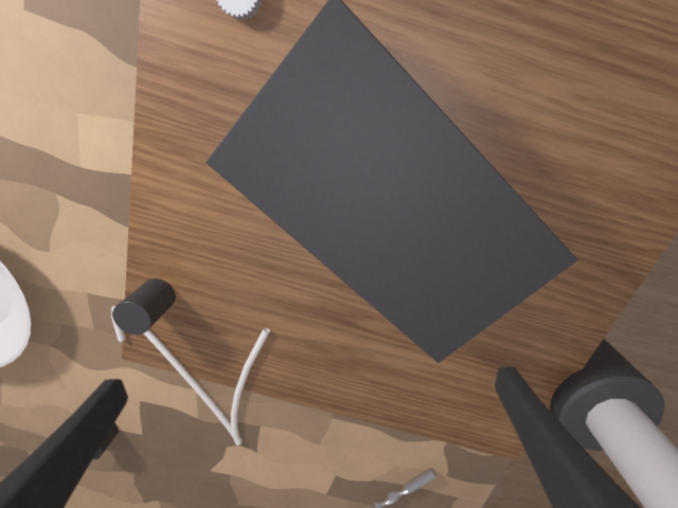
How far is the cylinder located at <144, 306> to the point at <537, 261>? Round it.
I get 29cm.

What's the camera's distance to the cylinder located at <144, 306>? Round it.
Roughly 28cm.

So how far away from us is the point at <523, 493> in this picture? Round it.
164cm, roughly.

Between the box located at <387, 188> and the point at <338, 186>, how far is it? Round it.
roughly 3cm

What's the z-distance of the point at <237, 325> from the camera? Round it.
Approximately 33cm.

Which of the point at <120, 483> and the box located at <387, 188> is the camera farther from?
The point at <120, 483>, by depth.

